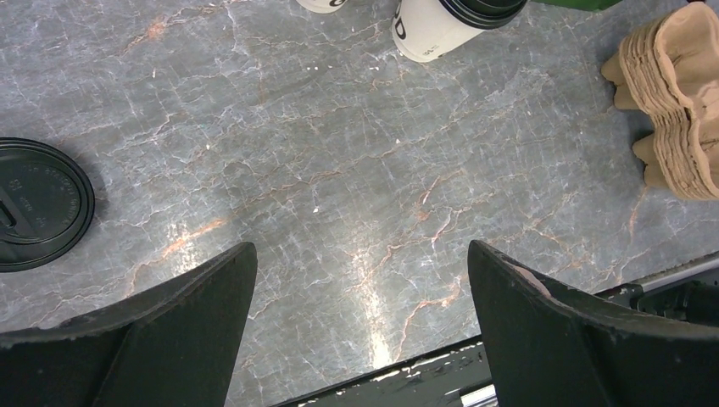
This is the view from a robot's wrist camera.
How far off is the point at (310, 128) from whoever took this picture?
33.9 centimetres

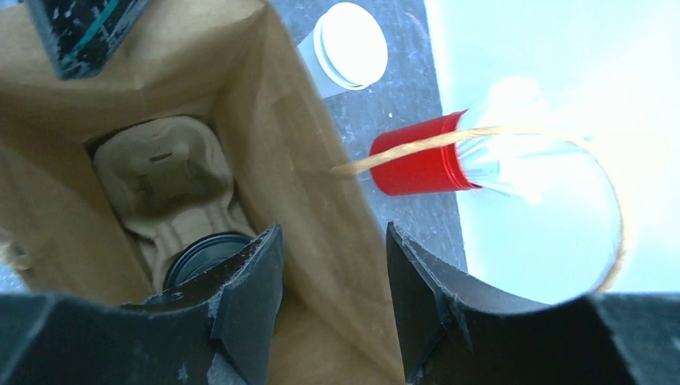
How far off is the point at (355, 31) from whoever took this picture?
37.4 centimetres

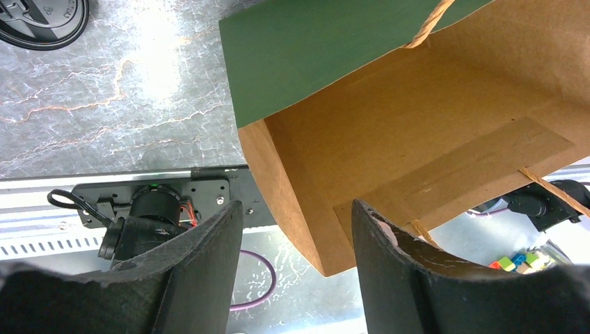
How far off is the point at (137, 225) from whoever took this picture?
31.1 centimetres

